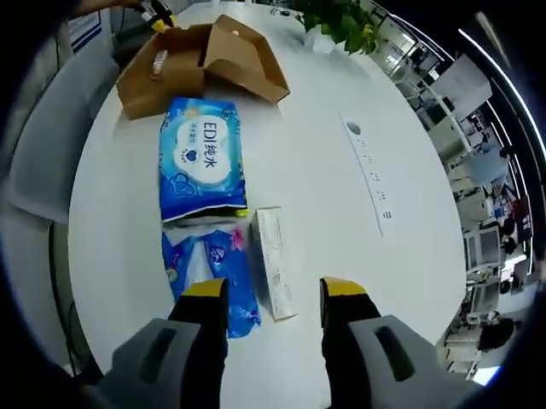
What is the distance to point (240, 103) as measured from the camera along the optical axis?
303 mm

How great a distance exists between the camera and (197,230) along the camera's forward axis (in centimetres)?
17.7

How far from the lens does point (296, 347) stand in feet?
0.639

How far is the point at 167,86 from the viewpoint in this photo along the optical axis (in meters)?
0.203

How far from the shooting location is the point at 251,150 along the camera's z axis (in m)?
0.275

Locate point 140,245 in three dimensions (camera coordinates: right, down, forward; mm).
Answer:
(-179, 59, 187)

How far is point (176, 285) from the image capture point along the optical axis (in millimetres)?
142

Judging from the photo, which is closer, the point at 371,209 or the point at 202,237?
the point at 202,237

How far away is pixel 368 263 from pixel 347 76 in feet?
1.967

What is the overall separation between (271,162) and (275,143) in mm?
39

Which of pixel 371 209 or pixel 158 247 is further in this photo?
pixel 371 209

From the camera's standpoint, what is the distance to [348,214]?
0.937ft

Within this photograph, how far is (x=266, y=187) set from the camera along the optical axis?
0.262m

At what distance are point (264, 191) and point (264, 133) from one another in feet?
0.355

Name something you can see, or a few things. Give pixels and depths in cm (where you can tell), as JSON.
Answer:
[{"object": "smaller blue soft pack", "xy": [209, 277]}, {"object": "tube", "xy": [159, 60]}, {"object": "white carton", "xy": [275, 262], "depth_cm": 17.0}, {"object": "blue wet-wipe pack", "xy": [202, 157], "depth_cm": 20.4}, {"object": "plant", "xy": [341, 22]}]

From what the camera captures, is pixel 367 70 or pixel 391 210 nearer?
pixel 391 210

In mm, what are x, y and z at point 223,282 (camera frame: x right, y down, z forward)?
(-31, 49, 97)

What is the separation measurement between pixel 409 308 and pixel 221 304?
1.381 feet
